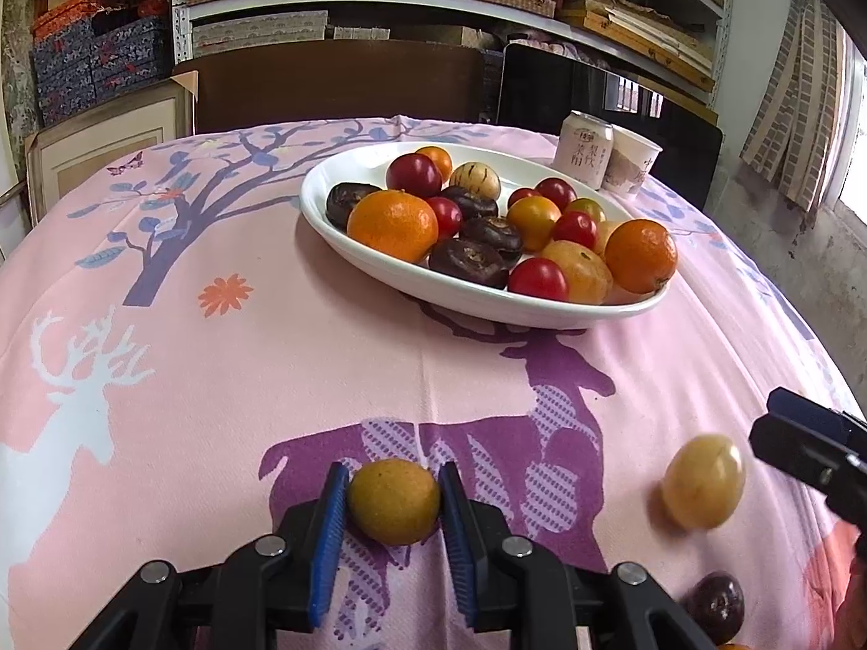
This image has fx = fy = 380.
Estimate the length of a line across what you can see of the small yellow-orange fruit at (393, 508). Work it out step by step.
Actual size ~ 2.7 cm
Edges: (393, 457), (393, 546)
Size in the image = 546 - 457 = 89 px
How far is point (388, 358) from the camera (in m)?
0.17
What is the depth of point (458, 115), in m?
0.92
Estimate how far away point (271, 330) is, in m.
0.18
